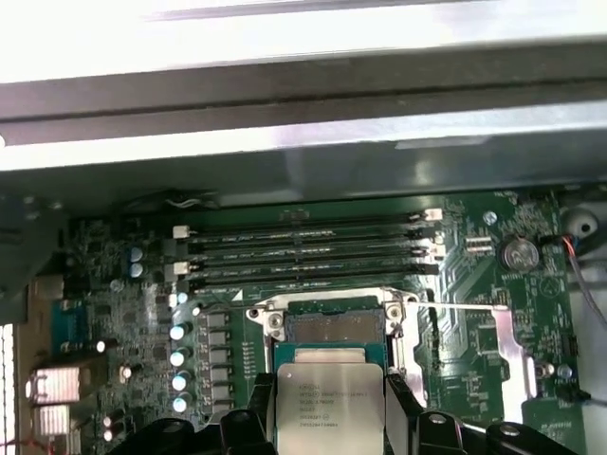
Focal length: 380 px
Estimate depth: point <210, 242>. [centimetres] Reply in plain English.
In this image, the depth of point <210, 242> is roughly 22.6 cm.
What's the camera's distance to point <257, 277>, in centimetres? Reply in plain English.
Point <257, 277> appears at a camera distance of 22.5 cm.
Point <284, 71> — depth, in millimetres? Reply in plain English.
The estimated depth of point <284, 71> from the camera is 79 mm.
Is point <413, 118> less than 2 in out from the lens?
no
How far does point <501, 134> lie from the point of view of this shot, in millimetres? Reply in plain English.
Point <501, 134> lies at roughly 80 mm from the camera.
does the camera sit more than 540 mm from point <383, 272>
no
